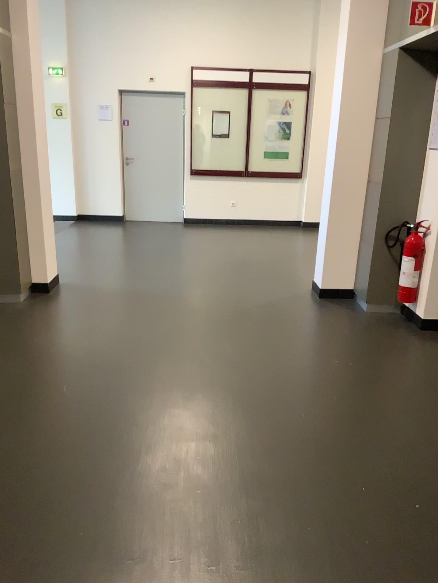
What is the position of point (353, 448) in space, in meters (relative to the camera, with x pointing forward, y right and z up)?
(2.35, 0.64, -0.77)

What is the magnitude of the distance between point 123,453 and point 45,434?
0.42 metres

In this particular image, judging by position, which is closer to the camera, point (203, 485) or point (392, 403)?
point (203, 485)

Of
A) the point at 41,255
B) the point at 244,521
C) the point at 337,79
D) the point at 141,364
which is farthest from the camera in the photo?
the point at 41,255

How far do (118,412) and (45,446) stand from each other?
0.41m

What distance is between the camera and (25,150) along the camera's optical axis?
155 inches

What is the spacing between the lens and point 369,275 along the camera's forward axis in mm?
4152

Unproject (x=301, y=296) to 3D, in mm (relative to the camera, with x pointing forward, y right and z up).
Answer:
(4559, 760, -59)

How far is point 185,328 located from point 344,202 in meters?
1.81

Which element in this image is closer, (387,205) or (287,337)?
(287,337)

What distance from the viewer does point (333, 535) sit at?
1.83m

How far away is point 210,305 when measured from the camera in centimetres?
420

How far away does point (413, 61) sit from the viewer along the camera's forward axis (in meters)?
3.68

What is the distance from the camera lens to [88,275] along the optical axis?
4867 mm

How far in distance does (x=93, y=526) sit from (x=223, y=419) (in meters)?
0.89

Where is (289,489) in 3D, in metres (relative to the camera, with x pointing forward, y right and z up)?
(2.06, 0.29, -0.85)

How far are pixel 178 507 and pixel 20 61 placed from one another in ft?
11.4

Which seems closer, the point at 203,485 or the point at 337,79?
the point at 203,485

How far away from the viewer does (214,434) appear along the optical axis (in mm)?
2408

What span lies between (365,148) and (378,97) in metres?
0.40

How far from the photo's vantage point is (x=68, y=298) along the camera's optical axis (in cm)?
425

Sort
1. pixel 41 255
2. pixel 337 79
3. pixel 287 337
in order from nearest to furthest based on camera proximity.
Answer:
pixel 287 337 < pixel 337 79 < pixel 41 255

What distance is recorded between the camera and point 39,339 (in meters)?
3.42
